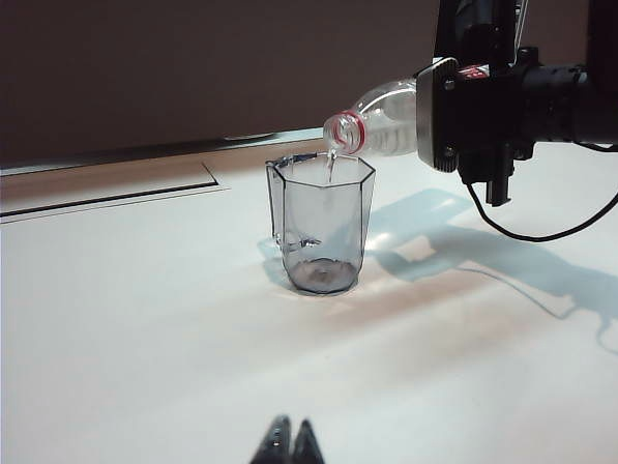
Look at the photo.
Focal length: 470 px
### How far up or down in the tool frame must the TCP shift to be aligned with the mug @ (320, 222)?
down: 79 mm

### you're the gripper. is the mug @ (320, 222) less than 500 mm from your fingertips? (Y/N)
Y

